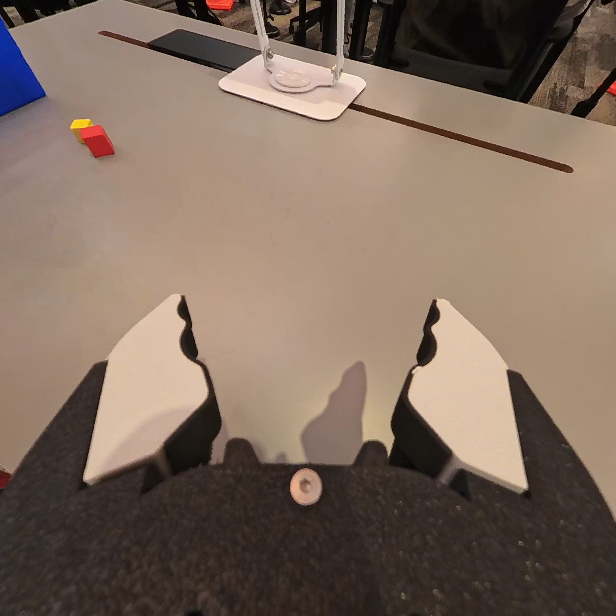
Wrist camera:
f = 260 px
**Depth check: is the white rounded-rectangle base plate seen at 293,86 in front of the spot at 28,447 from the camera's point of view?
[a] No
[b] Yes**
a

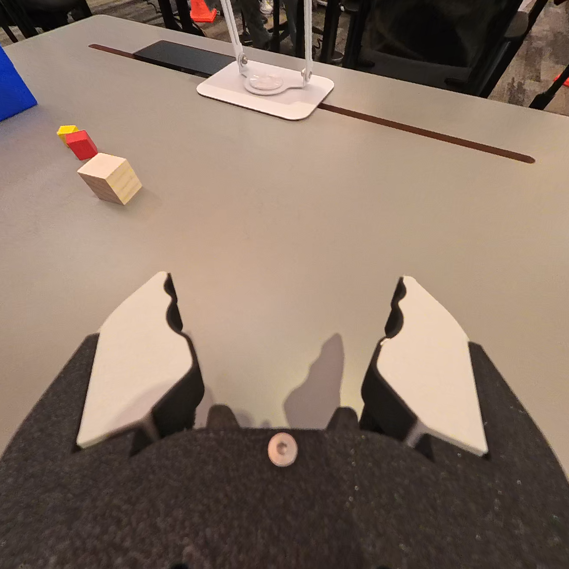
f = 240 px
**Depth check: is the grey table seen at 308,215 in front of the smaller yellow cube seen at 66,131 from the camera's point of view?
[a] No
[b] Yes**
b

